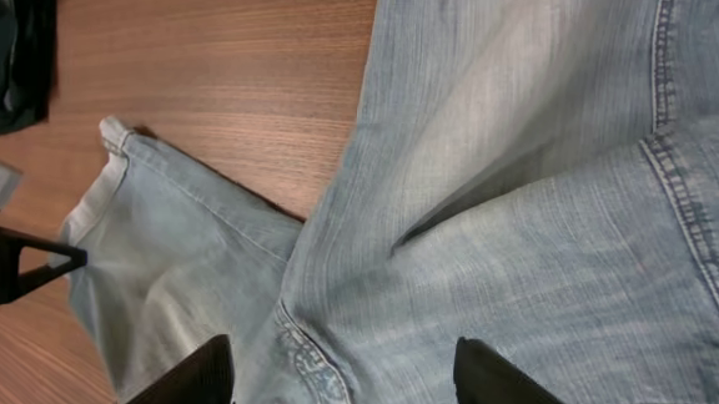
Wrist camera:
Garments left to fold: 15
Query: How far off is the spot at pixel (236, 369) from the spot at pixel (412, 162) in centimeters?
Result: 21.6 centimeters
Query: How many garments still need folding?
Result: There are 15 garments left to fold.
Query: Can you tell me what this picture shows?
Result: A light blue denim garment lies rumpled on a brown wood-grain surface, with dark gripper tips showing at the bottom edge and another dark gripper-like tool at the left.
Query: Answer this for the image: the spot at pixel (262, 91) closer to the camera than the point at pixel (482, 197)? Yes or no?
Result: No
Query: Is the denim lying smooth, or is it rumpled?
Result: Rumpled, with folds
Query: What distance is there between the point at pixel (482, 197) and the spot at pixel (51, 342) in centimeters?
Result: 48.5 centimeters
